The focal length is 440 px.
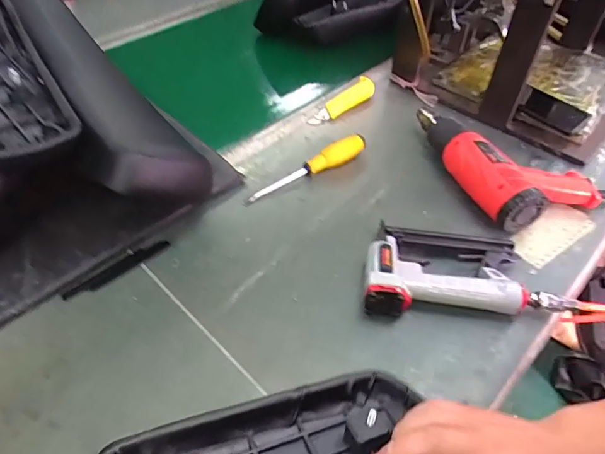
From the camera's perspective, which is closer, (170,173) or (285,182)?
(170,173)

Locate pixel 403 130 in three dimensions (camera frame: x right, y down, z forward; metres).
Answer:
(0.180, -0.172, 0.782)

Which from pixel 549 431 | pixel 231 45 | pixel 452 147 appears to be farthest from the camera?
pixel 231 45

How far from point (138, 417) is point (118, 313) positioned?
0.440ft

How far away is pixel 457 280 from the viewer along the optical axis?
52.2cm

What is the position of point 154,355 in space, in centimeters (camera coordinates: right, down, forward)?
(-16.9, 14.6, 49.8)

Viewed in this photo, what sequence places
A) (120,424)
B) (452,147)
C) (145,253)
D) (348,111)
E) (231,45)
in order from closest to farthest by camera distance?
(120,424) < (145,253) < (452,147) < (348,111) < (231,45)

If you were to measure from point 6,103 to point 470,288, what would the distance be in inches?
22.92

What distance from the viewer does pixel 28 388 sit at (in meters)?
0.47

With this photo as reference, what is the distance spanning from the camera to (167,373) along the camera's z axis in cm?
48.5

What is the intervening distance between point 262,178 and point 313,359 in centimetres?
33.1

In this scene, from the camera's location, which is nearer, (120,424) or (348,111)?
(120,424)

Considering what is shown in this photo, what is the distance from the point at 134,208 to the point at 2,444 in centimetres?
30.7

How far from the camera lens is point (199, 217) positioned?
634 millimetres

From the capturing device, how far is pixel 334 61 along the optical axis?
1.04m

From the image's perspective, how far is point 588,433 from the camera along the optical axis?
352mm

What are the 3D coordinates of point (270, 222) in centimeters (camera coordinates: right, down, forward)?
(-4.7, -0.7, 63.6)

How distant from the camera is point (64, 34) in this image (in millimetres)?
641

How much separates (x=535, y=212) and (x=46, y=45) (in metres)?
0.71

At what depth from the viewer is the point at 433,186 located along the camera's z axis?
2.247ft

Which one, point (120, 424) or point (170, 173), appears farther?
point (170, 173)

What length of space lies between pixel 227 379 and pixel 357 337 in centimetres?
15.5

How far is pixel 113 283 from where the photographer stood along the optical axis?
1.840ft
